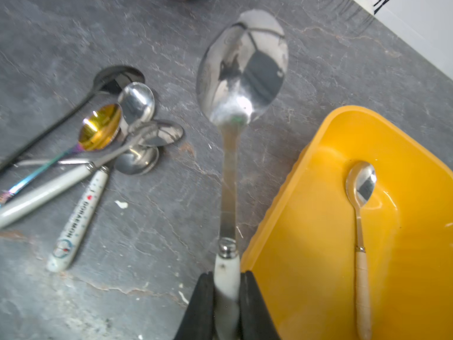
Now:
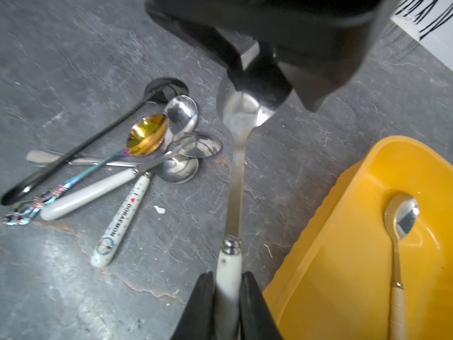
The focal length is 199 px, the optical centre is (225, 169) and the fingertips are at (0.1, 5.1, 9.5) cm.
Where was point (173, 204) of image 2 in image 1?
[135, 197]
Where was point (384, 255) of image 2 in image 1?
[347, 223]
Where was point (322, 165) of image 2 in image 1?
[287, 142]
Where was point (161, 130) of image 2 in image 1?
[114, 121]
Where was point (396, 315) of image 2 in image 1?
[361, 278]
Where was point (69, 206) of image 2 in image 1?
[17, 212]
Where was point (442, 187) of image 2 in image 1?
[394, 151]
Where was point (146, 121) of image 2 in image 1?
[97, 113]
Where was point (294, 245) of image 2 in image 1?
[261, 222]
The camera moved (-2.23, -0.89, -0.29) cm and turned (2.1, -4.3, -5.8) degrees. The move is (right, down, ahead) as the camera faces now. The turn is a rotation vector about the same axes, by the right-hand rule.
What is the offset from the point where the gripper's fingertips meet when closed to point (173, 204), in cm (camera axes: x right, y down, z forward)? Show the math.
Same point in image 1: (135, 197)
Lens distortion: small
Without the rotation = (135, 197) rotated by (-2.1, 4.3, 5.8) degrees = (149, 195)
Parallax in x = 149 - 173 = -24 px
Pixels from centre = 149 - 225 = -76 px
Depth = (focal length × move right - pixels from centre × move ahead) / parallax = (199 × (-2.23) - (-76) × (-0.29)) / (-24) = (-443.77 - 22.04) / (-24) = -465.81 / (-24) = 19.4 cm
Right of the camera ≈ -5.1 cm
Down from the camera ≈ 3.2 cm
From the fingertips = (right, down, depth) - fingertips = (-5.1, 3.2, 19.4) - (0.1, 5.1, 9.5) = (-5.2, -1.9, 9.9) cm
Between the fingers? no
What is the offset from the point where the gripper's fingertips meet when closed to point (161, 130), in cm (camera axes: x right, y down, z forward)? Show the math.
Same point in image 1: (114, 121)
Lens distortion: small
Without the rotation = (114, 121) rotated by (-2.1, 4.3, 5.8) degrees = (138, 121)
Parallax in x = 138 - 161 = -23 px
Pixels from centre = 138 - 225 = -87 px
Depth = (focal length × move right - pixels from centre × move ahead) / parallax = (199 × (-2.23) - (-87) × (-0.29)) / (-23) = (-443.77 - 25.23) / (-23) = -469 / (-23) = 20.4 cm
Right of the camera ≈ -6.6 cm
Down from the camera ≈ -3.7 cm
From the fingertips = (right, down, depth) - fingertips = (-6.6, -3.7, 20.4) - (0.1, 5.1, 9.5) = (-6.7, -8.8, 10.9) cm
Between the fingers? no
